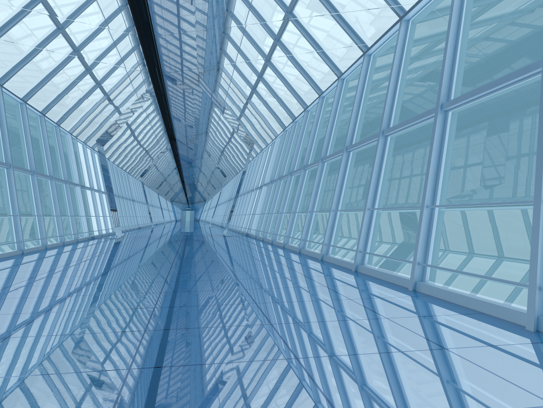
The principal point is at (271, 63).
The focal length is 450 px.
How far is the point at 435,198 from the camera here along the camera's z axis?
18.5 ft

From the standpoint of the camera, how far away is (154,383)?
242cm

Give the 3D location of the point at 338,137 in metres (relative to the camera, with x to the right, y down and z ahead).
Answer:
(4.37, 4.82, 29.27)

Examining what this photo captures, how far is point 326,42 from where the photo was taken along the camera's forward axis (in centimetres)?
922

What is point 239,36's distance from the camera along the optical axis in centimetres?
789

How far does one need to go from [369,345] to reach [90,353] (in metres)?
1.88

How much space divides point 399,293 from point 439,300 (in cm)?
55

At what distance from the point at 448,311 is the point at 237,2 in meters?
4.51

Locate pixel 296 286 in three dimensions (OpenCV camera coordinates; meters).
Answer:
(0.31, 2.82, 5.71)

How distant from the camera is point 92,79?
33.7ft

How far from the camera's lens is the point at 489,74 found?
139 feet

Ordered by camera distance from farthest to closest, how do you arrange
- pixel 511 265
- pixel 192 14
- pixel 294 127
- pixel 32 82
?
pixel 511 265 → pixel 294 127 → pixel 32 82 → pixel 192 14

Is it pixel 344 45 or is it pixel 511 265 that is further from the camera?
pixel 511 265

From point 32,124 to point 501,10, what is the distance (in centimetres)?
4402

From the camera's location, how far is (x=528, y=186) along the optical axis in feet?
128

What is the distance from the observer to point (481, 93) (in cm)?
524

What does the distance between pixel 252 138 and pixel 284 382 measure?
59.4 ft

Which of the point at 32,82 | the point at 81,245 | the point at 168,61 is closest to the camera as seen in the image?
the point at 168,61

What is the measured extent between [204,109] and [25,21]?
6085 millimetres

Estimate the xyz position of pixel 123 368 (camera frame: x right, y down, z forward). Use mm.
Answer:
(-879, 1803, 2663)

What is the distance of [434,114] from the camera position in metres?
6.30

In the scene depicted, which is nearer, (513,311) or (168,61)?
(513,311)

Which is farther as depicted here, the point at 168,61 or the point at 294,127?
the point at 294,127
